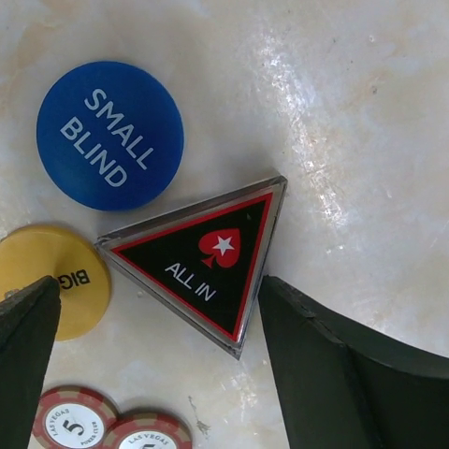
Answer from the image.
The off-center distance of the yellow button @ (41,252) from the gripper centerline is 44 millimeters left.
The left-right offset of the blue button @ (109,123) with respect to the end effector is 16 millimeters left.
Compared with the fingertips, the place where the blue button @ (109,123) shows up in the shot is higher.
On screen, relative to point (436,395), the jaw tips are higher.
